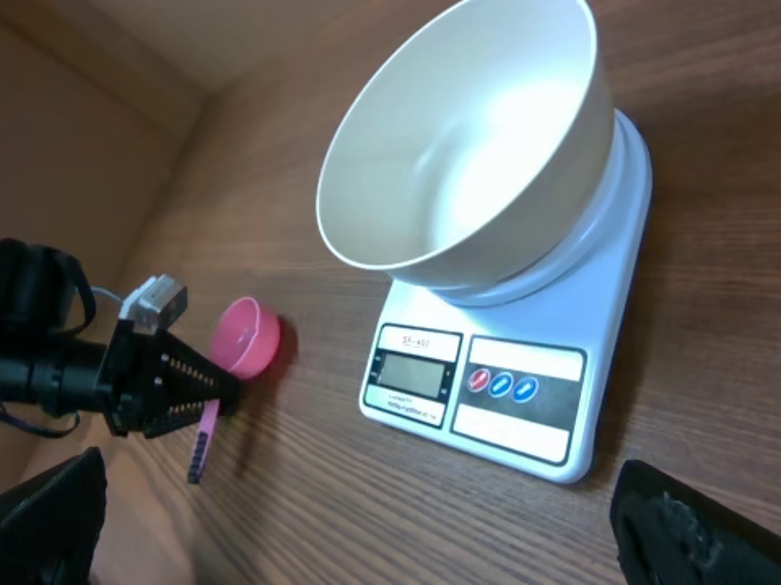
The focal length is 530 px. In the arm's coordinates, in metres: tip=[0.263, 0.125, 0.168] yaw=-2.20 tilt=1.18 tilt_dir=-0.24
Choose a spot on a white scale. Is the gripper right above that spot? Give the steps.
White scale: at (490, 359)
Going straight down, the gripper lands at: (669, 574)
Offset right in the image ~ -0.054 m
Offset up in the image ~ 0.104 m
Image right, in the arm's axes = (cos(yaw), sin(yaw)) = (cos(-2.20), sin(-2.20)) = (-0.589, -0.808)
Image up, in the arm's axes = (-sin(yaw), cos(yaw)) = (0.808, -0.589)
Move = offset right * image right + offset up * image up = -0.054 * (-0.589, -0.808) + 0.104 * (0.808, -0.589) = (0.116, -0.018) m
New position = tip + move = (0.263, 0.125) + (0.116, -0.018) = (0.379, 0.107) m
Length of the move = sqrt(0.116**2 + (-0.018)**2) = 0.117 m
Lined up (within 0.02 m)? 0.117 >= 0.02, so no
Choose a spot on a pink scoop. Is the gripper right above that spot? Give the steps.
Pink scoop: at (244, 342)
Going straight down, the gripper lands at: (669, 574)
Offset right in the image ~ -0.301 m
Offset up in the image ~ 0.209 m
Image right, in the arm's axes = (cos(yaw), sin(yaw)) = (cos(-2.20), sin(-2.20)) = (-0.589, -0.808)
Image up, in the arm's axes = (-sin(yaw), cos(yaw)) = (0.808, -0.589)
Move = offset right * image right + offset up * image up = -0.301 * (-0.589, -0.808) + 0.209 * (0.808, -0.589) = (0.346, 0.120) m
New position = tip + move = (0.263, 0.125) + (0.346, 0.120) = (0.609, 0.245) m
Length of the move = sqrt(0.346**2 + 0.120**2) = 0.366 m
Lined up (within 0.02 m)? 0.366 >= 0.02, so no
